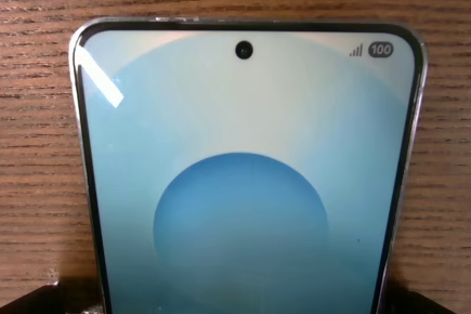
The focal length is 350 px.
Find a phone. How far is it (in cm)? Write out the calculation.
Pixel: (247, 117)
Endpoints: (89, 197), (400, 197)
Span in the image = 400 - 89 = 311 px
Actual span ≈ 7.1 cm
Distance = focal length × actual span / span in the image = 350 × 7.1 / 311 = 8.0 cm
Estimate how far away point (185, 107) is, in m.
0.074
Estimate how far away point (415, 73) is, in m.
0.070
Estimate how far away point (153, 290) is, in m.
0.089
